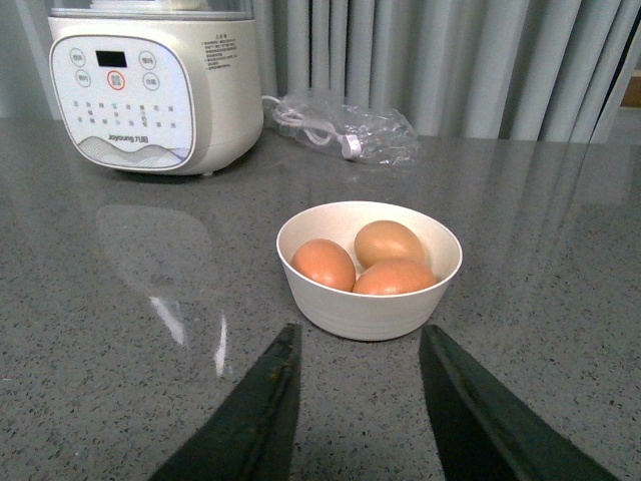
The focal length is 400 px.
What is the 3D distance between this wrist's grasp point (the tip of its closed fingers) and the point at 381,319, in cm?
13.0

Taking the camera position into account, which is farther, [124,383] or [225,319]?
[225,319]

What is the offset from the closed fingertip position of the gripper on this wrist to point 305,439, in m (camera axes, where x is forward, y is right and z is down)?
(0.092, -0.015, 0.072)

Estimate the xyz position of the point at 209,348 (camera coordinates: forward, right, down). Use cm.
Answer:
(24.2, -6.8, 6.3)

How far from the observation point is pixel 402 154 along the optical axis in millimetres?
533

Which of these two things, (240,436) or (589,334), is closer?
(240,436)

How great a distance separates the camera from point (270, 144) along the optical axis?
0.610m

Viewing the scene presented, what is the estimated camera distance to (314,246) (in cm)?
26.5

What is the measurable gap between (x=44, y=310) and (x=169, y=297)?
0.082m

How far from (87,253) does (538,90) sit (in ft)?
2.183

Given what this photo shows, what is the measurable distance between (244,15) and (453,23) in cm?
31.9

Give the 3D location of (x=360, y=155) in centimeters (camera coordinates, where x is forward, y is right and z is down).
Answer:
(53.4, 5.2, -12.0)

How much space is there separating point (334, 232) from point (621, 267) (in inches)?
9.55

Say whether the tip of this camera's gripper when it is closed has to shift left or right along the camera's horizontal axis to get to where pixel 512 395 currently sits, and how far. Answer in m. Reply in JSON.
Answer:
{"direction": "right", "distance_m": 0.028}

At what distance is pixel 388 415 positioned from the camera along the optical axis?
8.05 inches

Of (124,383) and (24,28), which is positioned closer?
(124,383)

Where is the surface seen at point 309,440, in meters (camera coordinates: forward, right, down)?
(0.192, -0.005, 0.094)

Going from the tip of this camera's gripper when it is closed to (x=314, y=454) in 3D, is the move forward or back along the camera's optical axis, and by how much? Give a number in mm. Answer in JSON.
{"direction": "forward", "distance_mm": 85}

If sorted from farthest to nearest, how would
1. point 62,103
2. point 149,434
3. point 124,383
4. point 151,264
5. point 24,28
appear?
point 24,28 > point 62,103 > point 151,264 > point 124,383 > point 149,434

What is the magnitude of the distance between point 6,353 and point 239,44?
36.4 centimetres

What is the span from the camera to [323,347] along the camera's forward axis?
245 millimetres

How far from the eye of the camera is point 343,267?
251mm

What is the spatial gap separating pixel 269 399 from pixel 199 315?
0.693 feet

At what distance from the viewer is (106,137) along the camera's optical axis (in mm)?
427

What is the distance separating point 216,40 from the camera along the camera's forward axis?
1.321 ft

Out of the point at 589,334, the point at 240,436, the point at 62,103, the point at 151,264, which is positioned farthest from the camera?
the point at 62,103

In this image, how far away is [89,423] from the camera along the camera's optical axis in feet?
0.647
